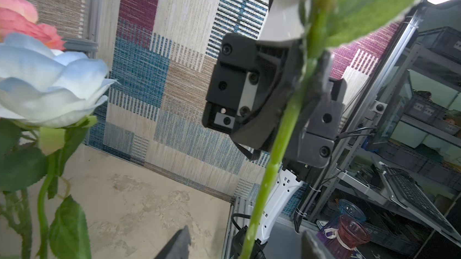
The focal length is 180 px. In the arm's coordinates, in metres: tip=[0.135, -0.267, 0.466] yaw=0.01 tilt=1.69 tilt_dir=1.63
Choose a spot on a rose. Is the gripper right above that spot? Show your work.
Rose: at (50, 85)
Going straight down, the gripper lands at: (244, 241)
Gap right in the image ≈ -0.128 m
Gap up in the image ≈ 0.036 m
Image right, in the arm's axes = (cos(yaw), sin(yaw)) = (cos(0.01), sin(0.01)) = (1.000, 0.010)
Image up, in the arm's axes = (-sin(yaw), cos(yaw)) = (-0.010, 1.000)
Move = gap right × image right + gap up × image up = -0.128 × (1.000, 0.010) + 0.036 × (-0.010, 1.000) = (-0.128, 0.035) m
New position = tip + move = (0.135, -0.267) + (-0.128, 0.035) = (0.007, -0.232) m
Distance to move = √((-0.128)² + 0.035²) = 0.133 m
Lined up (within 0.02 m)? 0.133 ≥ 0.02, so no
